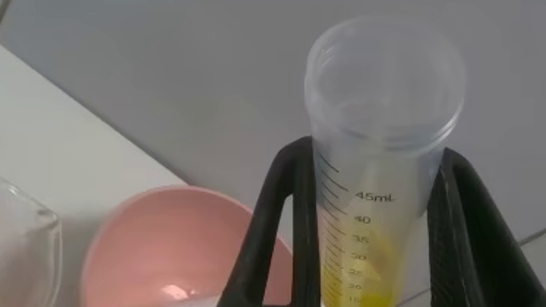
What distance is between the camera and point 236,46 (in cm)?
32.7

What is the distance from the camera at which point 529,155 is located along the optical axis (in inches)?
12.79

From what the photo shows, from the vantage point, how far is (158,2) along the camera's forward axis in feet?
1.058

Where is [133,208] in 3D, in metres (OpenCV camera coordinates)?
(-0.075, 0.031, 0.271)

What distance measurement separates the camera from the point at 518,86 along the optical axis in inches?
11.79

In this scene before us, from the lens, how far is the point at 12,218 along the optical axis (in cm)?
20.9

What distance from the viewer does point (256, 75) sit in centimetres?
33.6

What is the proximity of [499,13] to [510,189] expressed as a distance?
0.136 meters

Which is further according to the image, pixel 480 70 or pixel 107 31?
pixel 107 31

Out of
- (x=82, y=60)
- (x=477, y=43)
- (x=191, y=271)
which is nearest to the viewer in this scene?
(x=477, y=43)

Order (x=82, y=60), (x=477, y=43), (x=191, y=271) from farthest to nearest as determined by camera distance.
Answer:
(x=82, y=60) → (x=191, y=271) → (x=477, y=43)

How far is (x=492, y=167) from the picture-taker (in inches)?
13.25

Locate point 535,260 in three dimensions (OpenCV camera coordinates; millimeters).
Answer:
(223, 91, 375)

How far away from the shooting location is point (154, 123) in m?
0.378

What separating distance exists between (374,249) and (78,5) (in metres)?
0.290

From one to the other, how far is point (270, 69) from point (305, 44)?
0.102 ft

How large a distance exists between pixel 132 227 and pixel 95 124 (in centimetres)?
13.0

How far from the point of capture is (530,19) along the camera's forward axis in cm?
27.6

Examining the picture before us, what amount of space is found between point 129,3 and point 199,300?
0.643ft

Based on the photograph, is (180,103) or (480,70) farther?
(180,103)

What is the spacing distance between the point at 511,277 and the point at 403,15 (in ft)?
0.788

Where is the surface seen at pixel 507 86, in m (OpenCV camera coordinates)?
(0.156, -0.044, 0.301)

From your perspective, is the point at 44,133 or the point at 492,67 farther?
the point at 44,133
